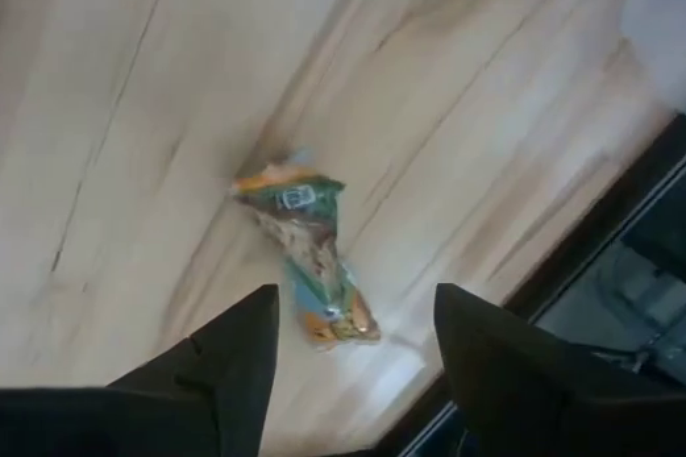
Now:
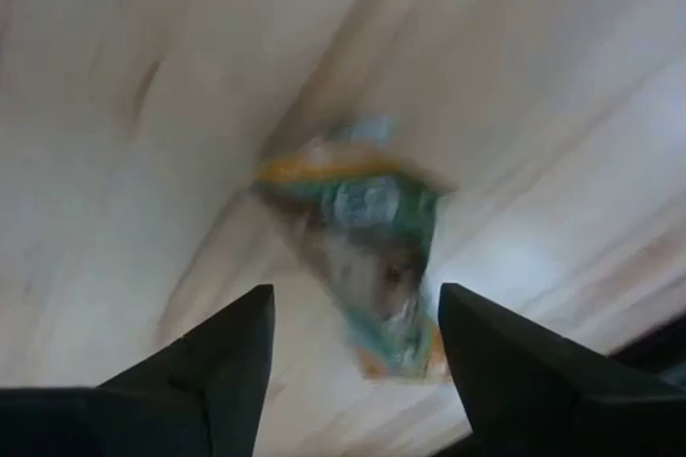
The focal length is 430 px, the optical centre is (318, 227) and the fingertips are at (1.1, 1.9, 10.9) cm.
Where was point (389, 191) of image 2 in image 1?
[309, 189]
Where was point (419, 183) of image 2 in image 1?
[327, 185]
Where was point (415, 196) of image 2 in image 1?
[323, 191]
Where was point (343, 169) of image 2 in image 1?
[285, 181]
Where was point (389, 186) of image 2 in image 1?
[311, 187]
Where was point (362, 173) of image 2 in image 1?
[296, 182]
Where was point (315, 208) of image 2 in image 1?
[271, 206]
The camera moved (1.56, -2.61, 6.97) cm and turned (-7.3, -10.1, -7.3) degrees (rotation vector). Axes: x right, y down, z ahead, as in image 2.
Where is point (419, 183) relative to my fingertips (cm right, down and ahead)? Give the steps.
Match in image 1: (327, 185)
Lens distortion: small
Corrected for the turn = (327, 185) rotated by (7.3, 10.1, 7.3) degrees = (414, 134)
Shift in y = 134 - 183 = -49 px
Pixels from centre = 134 - 227 = -93 px
Depth = (focal length · move down - pixels from centre · move ahead) / shift = (430 · (-2.61) - (-93) · 6.97) / (-49) = (-1122.3 - (-648.21)) / (-49) = -474.09 / (-49) = 9.7 cm
Right of the camera = (x - centre x) · depth / focal length = (419 - 318) · 9.7 / 430 = 2.3 cm
Down from the camera = (y - centre y) · depth / focal length = (183 - 227) · 9.7 / 430 = -1.0 cm
From the fingertips = (right, down, depth) - fingertips = (2.3, -1.0, 9.7) - (1.1, 1.9, 10.9) = (1.2, -2.9, -1.2) cm
Would closing now pinch that exact spot? no
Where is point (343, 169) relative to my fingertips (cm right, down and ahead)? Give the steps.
Match in image 1: (285, 181)
Lens distortion: small
Corrected for the turn = (285, 181) rotated by (7.3, 10.1, 7.3) degrees = (371, 125)
Shift in y = 125 - 169 = -44 px
Pixels from centre = 125 - 227 = -102 px
Depth = (focal length · move down - pixels from centre · move ahead) / shift = (430 · (-2.61) - (-102) · 6.97) / (-44) = (-1122.3 - (-710.94)) / (-44) = -411.36 / (-44) = 9.3 cm
Right of the camera = (x - centre x) · depth / focal length = (343 - 318) · 9.3 / 430 = 0.5 cm
Down from the camera = (y - centre y) · depth / focal length = (169 - 227) · 9.3 / 430 = -1.3 cm
From the fingertips = (right, down, depth) - fingertips = (0.5, -1.3, 9.3) - (1.1, 1.9, 10.9) = (-0.6, -3.2, -1.6) cm
Would closing now pinch that exact spot? no
